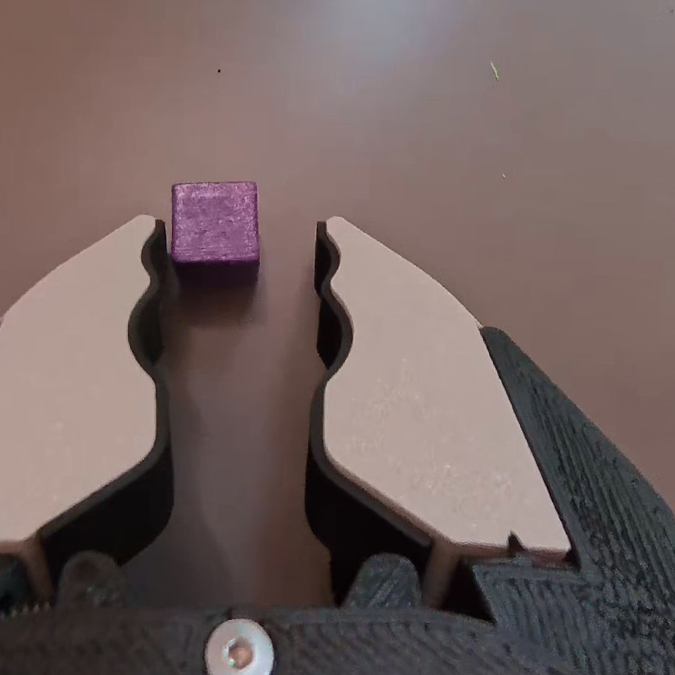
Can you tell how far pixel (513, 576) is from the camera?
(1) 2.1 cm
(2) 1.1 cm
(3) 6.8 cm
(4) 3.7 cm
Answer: (3)
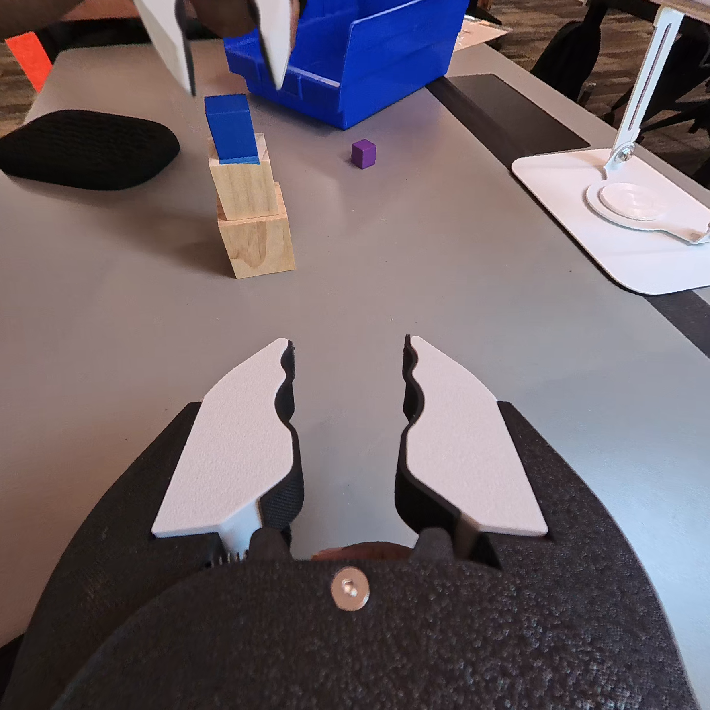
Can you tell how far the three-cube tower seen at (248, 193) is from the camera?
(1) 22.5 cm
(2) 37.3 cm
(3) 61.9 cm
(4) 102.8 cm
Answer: (1)
